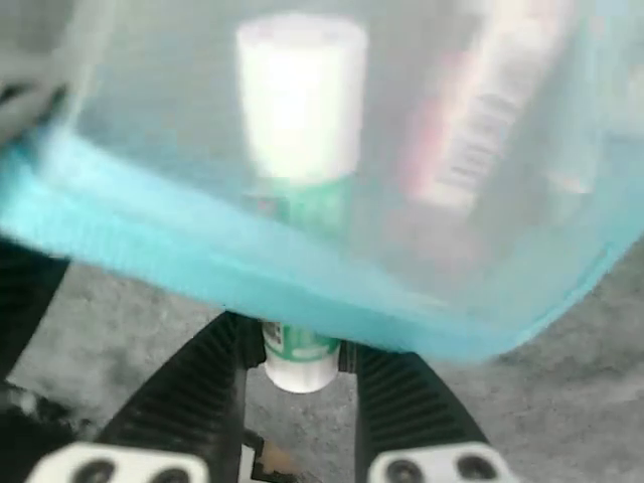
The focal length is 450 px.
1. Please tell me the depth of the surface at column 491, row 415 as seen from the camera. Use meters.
It's 0.218 meters away.
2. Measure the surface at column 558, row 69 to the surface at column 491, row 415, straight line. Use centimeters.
15.8 centimeters or so.
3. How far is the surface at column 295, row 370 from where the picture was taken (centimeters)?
Estimated at 11.6 centimeters.
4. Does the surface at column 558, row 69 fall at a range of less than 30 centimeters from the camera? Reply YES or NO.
YES.
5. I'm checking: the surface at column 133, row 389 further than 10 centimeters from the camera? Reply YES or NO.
YES.
